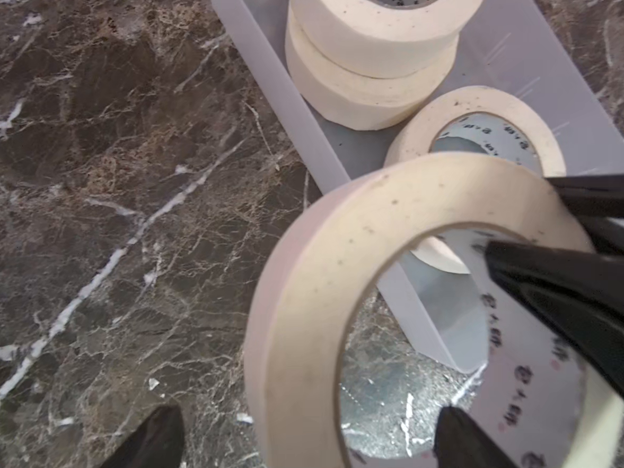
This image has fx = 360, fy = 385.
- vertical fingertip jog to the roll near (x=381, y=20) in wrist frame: 9.2cm up.
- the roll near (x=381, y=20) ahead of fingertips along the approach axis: 15.5cm.
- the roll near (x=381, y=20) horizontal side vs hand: Right.
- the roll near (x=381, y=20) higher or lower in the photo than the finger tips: Higher.
